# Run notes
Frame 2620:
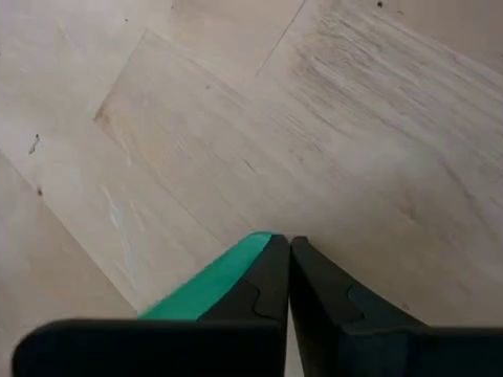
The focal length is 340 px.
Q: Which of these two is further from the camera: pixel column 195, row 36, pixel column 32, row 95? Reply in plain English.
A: That's pixel column 32, row 95.
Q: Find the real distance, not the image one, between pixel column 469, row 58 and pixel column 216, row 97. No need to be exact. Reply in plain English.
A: Close to 76 millimetres.
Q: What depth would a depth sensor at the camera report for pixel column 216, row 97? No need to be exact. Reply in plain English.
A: Maybe 117 millimetres.
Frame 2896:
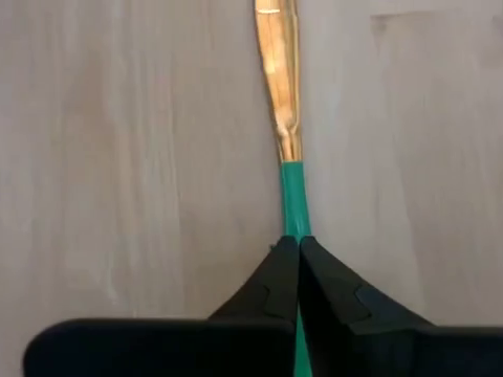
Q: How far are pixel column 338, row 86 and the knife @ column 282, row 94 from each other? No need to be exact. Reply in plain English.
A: About 27 millimetres.
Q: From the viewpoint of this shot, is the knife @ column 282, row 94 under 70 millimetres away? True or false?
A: False.
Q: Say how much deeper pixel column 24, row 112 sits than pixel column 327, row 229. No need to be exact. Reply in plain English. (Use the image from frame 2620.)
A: Pixel column 24, row 112 is farther by 47 millimetres.
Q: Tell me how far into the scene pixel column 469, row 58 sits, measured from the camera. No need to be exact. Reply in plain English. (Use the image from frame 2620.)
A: 90 millimetres from the camera.
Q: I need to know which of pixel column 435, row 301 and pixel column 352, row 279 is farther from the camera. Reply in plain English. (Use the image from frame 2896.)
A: My answer is pixel column 435, row 301.
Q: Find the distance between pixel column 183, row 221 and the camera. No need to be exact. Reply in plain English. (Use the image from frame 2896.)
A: Pixel column 183, row 221 sits about 137 millimetres away.
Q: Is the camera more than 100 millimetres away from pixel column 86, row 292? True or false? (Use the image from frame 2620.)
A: True.
